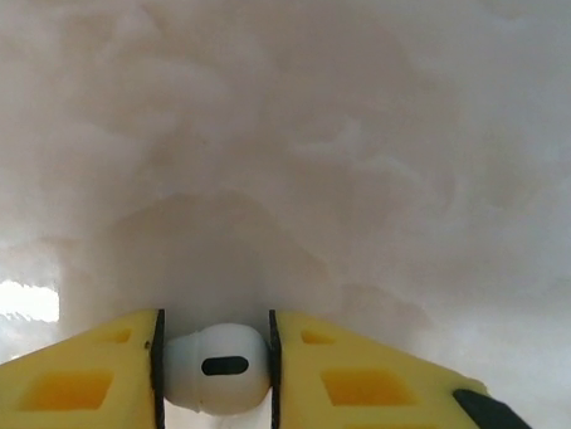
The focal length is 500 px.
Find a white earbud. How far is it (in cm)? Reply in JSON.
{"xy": [216, 365], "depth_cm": 8.4}
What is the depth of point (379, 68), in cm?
8.6
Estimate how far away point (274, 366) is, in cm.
8.0
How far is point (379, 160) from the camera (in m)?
0.090
